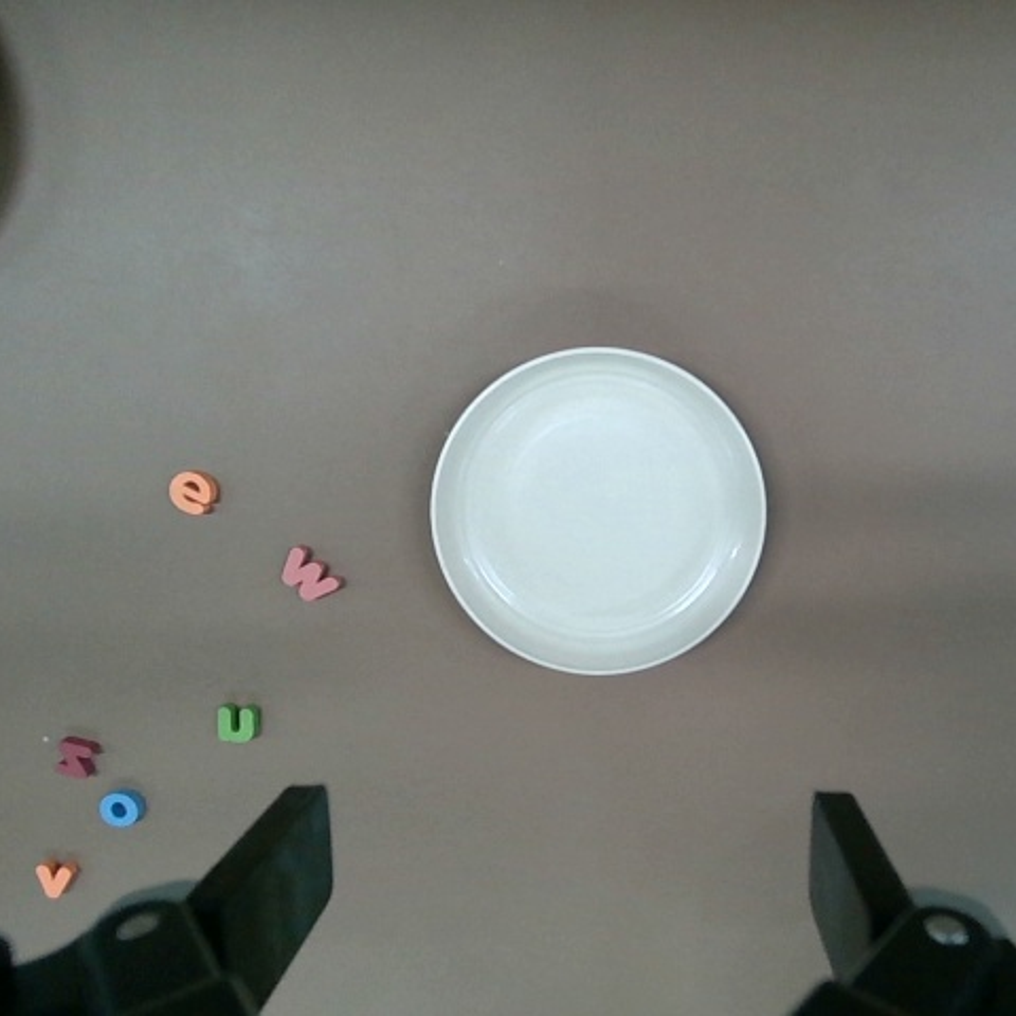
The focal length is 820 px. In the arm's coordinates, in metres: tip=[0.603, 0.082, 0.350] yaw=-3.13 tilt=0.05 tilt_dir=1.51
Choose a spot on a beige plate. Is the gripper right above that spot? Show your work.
Beige plate: at (595, 509)
Going straight down, the gripper lands at: (611, 513)
Error right in the image ≈ -0.009 m
Error up in the image ≈ 0.003 m
Image right, in the arm's axes = (cos(yaw), sin(yaw)) = (cos(-3.13), sin(-3.13)) = (-1.000, -0.012)
Image up, in the arm's axes = (-sin(yaw), cos(yaw)) = (0.012, -1.000)
Move = error right × image right + error up × image up = -0.009 × (-1.000, -0.012) + 0.003 × (0.012, -1.000) = (0.009, -0.003) m
Goal = tip + move = (0.603, 0.082) + (0.009, -0.003) = (0.612, 0.079) m
Length of the move = √(0.009² + (-0.003)²) = 0.009 m
Lined up (within 0.02 m)? 0.009 < 0.02, so yes
